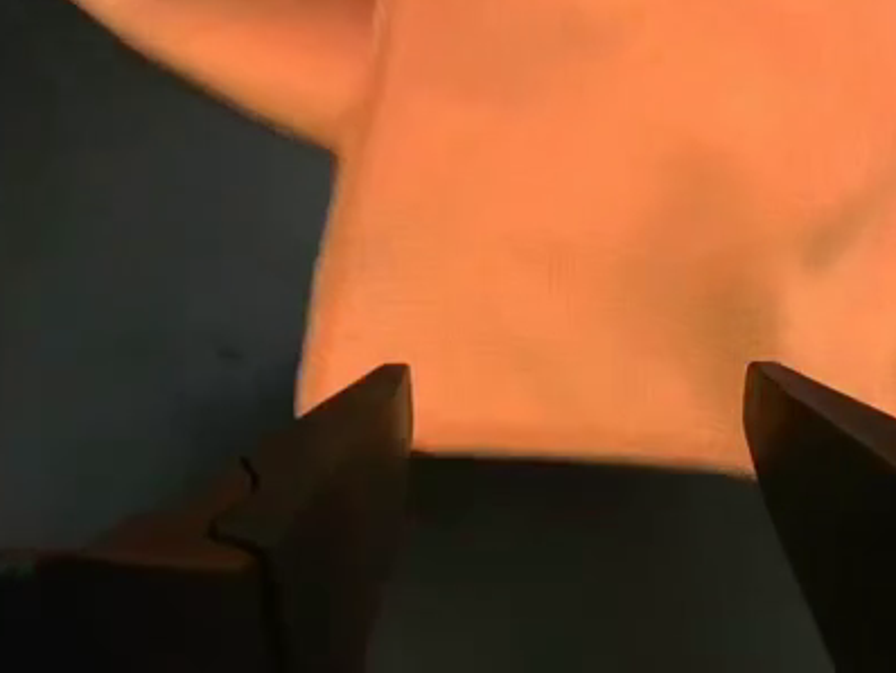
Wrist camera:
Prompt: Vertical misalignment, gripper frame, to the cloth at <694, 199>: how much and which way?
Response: 0.016 metres up.

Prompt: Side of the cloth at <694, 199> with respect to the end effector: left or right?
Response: Right.

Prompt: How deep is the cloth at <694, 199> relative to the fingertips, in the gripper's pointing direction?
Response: 0.060 metres.

